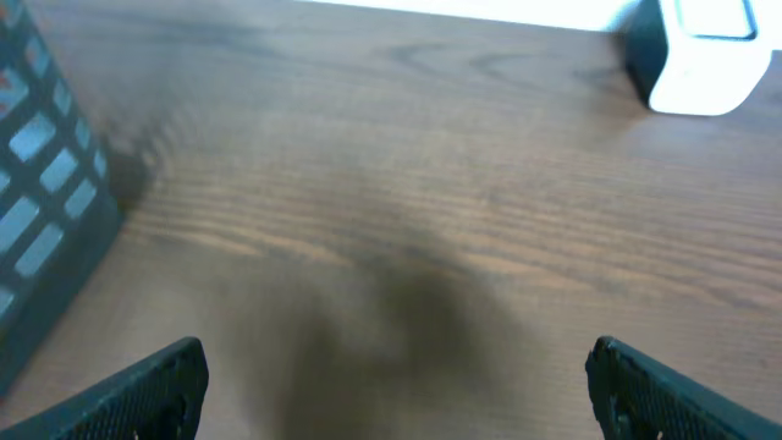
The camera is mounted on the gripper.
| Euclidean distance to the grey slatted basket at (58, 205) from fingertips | 0.21 m |
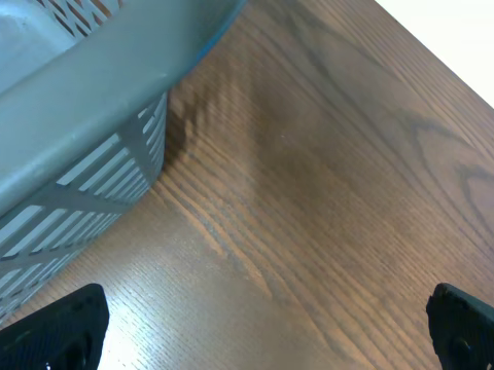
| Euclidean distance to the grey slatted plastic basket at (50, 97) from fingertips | 0.08 m |
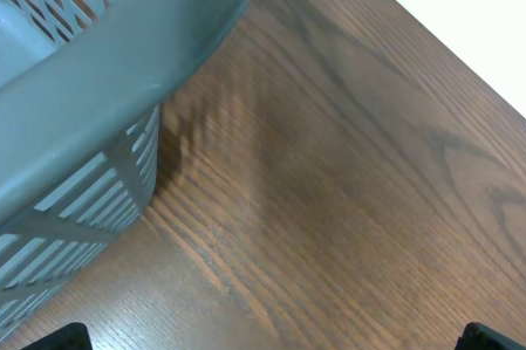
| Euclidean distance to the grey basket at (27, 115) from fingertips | 0.08 m |
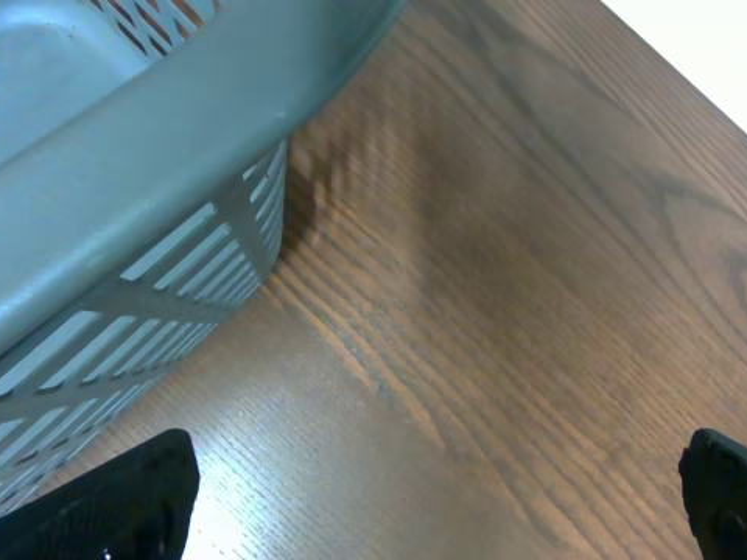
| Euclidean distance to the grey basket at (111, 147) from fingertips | 0.08 m |
